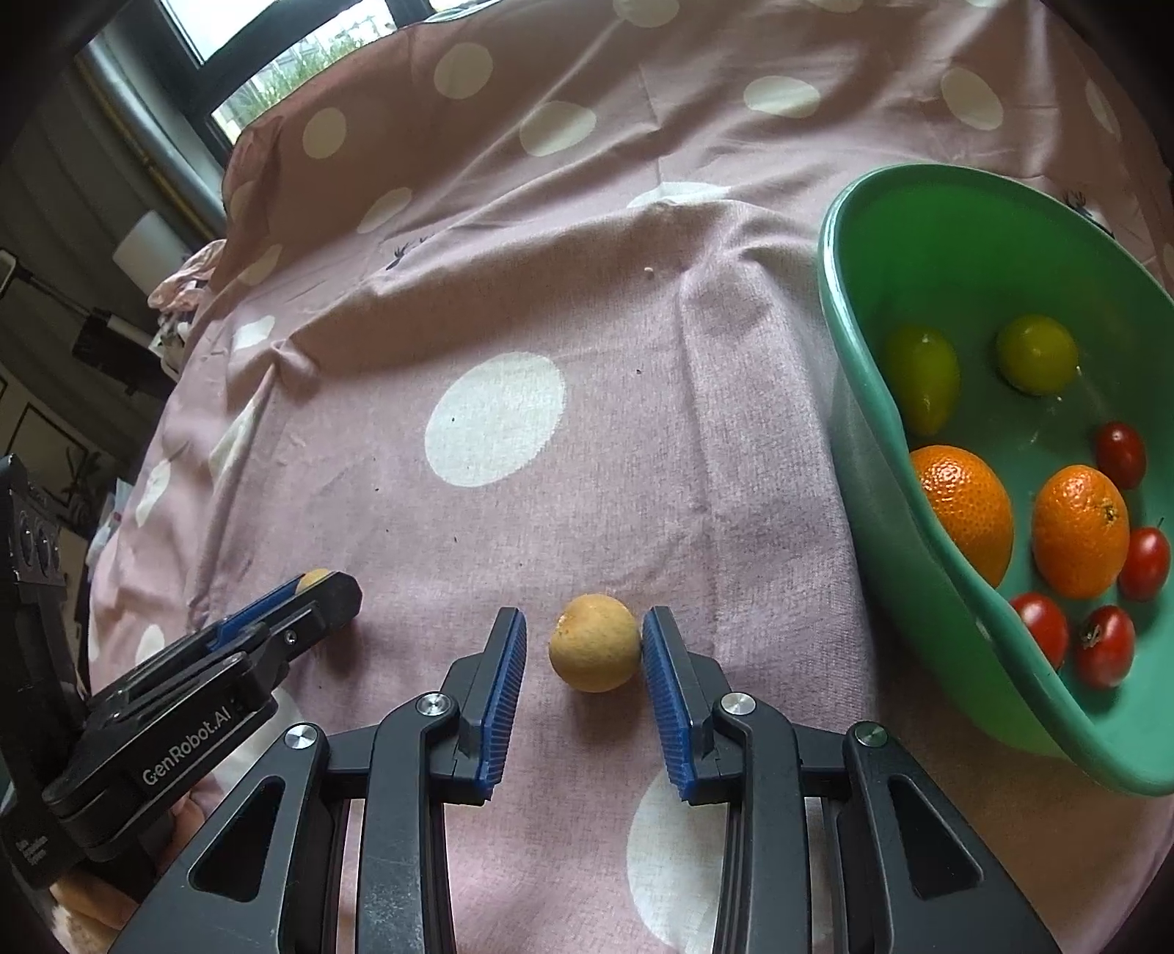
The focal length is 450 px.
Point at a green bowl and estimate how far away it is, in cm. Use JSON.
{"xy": [943, 276], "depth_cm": 12.2}
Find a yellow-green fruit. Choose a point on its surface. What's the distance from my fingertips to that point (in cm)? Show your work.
Where the fingertips would meet: pixel (589, 628), depth ≈ 12.9 cm
Yellow-green fruit: pixel (596, 634), depth ≈ 11.3 cm
Ahead = object depth - fingertip depth = 11.3 - 12.9 = -1.6 cm
Right of the fingertips ≈ 0.2 cm
Down from the fingertips ≈ -0.3 cm
Straight-line distance = sqrt(ahead^2 + right^2 + down^2) = sqrt((-1.6)^2 + 0.2^2 + (-0.3)^2) = 1.6 cm
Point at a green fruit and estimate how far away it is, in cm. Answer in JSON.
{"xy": [923, 376], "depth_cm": 11.3}
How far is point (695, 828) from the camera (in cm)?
9.6
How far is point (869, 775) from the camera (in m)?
0.055
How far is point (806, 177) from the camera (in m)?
0.212
